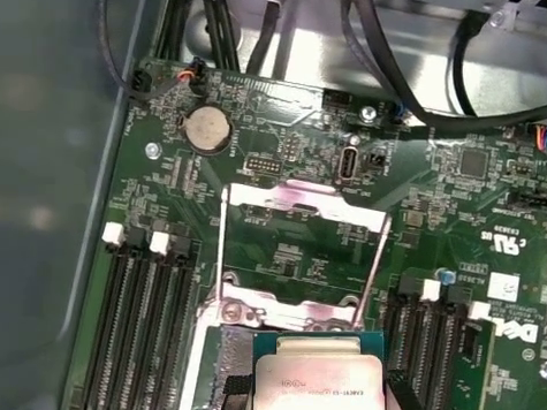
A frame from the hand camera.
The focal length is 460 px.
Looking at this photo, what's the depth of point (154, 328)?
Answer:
Approximately 0.204 meters
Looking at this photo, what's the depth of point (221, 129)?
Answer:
Approximately 0.208 meters
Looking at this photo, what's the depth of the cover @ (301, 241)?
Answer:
Approximately 0.207 meters
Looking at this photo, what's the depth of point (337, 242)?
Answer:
Approximately 0.206 meters
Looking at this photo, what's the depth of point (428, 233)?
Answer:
Approximately 0.205 meters
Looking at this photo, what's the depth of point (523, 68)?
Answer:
Approximately 0.223 meters
